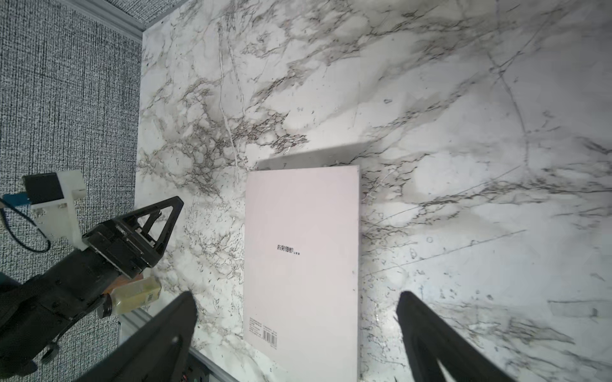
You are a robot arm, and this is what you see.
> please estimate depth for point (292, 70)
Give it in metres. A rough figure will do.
About 0.34m
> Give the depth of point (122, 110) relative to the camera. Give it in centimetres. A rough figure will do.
About 60cm
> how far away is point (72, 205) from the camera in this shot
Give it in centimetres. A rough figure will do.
About 24cm
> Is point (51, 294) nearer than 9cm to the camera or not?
No
